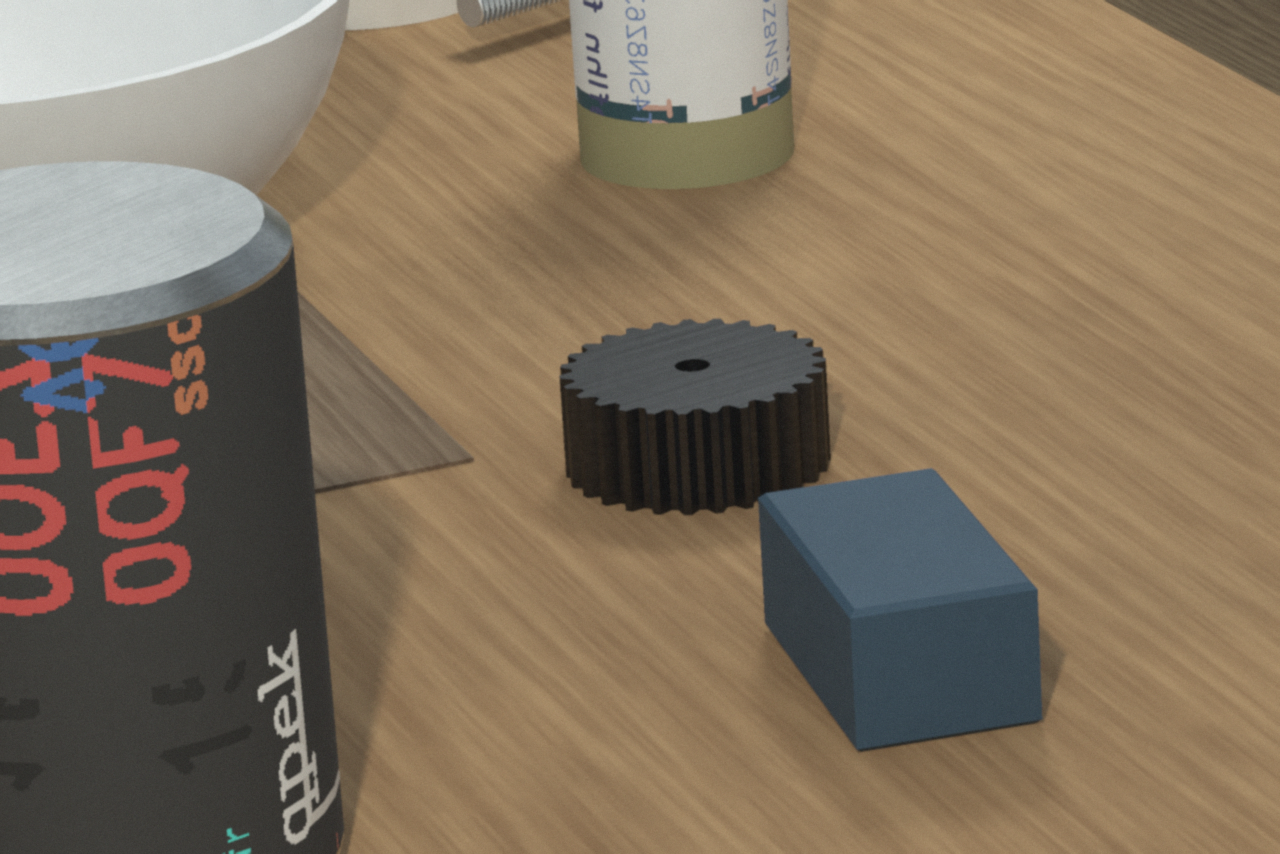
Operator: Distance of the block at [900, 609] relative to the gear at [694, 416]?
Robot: Roughly 11.4 centimetres in a straight line.
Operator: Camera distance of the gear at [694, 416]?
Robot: Somewhere near 100.9 centimetres.
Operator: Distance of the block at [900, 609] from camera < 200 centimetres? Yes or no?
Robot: Yes
